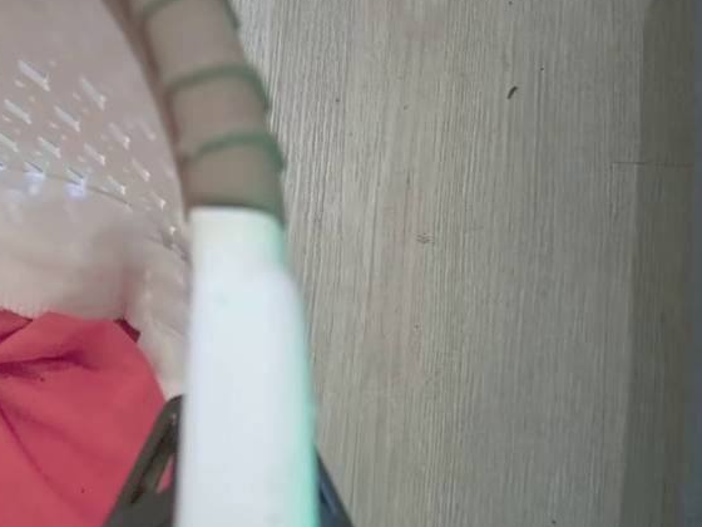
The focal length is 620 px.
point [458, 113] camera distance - 39.3 centimeters
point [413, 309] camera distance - 36.3 centimeters
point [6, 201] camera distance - 17.0 centimeters
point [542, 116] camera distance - 39.5 centimeters
